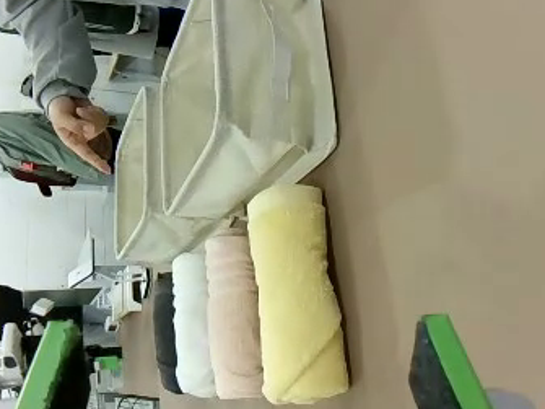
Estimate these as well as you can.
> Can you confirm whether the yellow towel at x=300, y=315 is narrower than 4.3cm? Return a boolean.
false
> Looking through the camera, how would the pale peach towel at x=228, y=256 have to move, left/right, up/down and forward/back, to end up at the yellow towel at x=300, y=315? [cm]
right by 7.6, down by 3.1 and back by 18.7
